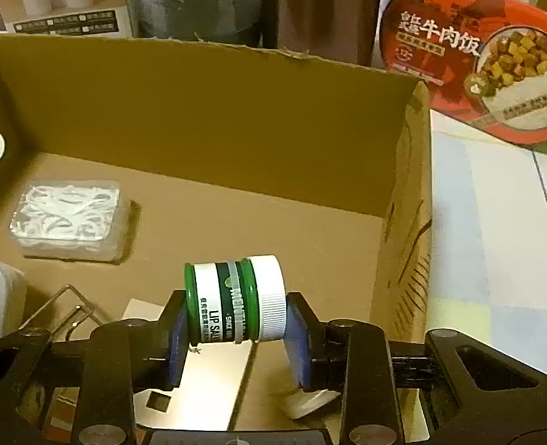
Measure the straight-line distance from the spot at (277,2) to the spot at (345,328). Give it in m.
0.355 m
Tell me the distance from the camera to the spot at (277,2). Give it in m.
0.379 m
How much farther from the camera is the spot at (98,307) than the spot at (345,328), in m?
0.195 m
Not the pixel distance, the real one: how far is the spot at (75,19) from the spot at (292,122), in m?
0.247 m
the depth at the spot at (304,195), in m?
0.344 m
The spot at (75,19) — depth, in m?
0.372 m
